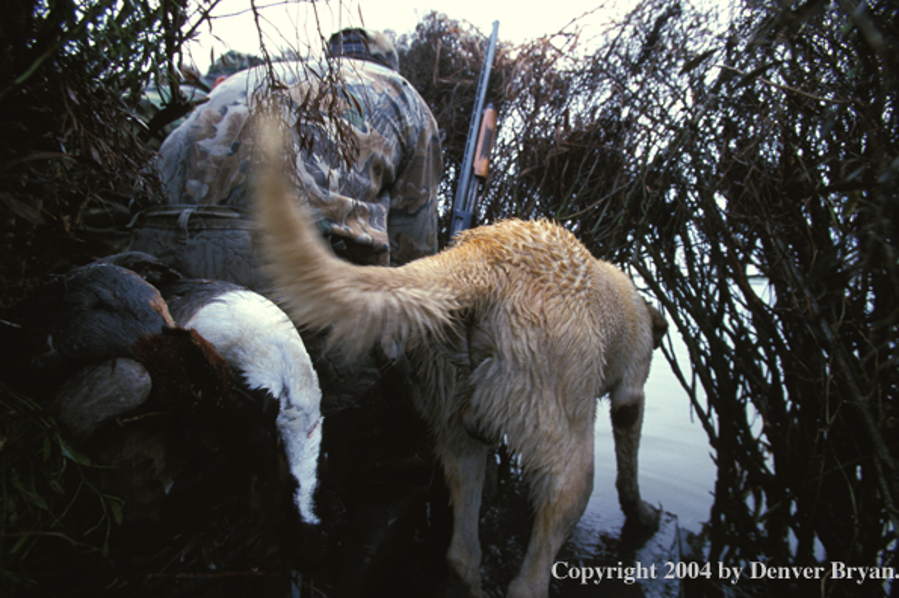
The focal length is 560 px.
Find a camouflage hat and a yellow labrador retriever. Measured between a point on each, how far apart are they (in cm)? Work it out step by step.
Camouflage hat: pixel (364, 47), depth ≈ 139.1 cm
Yellow labrador retriever: pixel (487, 357), depth ≈ 90.8 cm
Difference across the image ≈ 77.5 cm
Depth difference = 139.1 − 90.8 = 48.3 cm
Straight-line distance = √(difference across the image² + depth difference²) = √(77.5² + 48.3²) = 91.3 cm
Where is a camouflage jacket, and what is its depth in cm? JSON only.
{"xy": [333, 188], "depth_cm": 112.9}
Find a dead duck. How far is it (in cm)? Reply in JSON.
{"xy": [262, 364], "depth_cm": 69.7}
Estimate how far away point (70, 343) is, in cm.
59.5
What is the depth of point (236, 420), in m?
0.67
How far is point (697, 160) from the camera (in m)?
1.36
